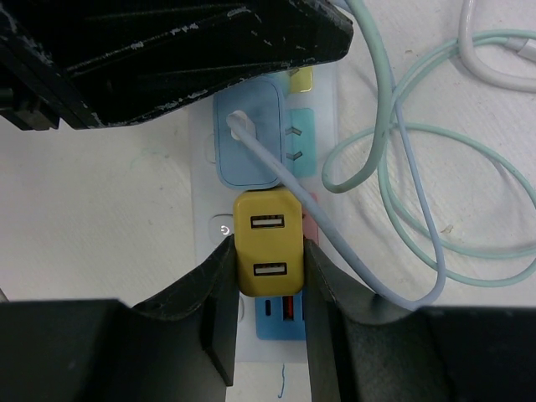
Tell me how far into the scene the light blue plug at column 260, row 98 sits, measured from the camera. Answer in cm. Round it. 13
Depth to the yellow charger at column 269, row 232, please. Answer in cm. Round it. 12
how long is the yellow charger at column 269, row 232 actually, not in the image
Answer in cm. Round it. 4
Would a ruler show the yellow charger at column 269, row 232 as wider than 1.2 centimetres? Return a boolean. True
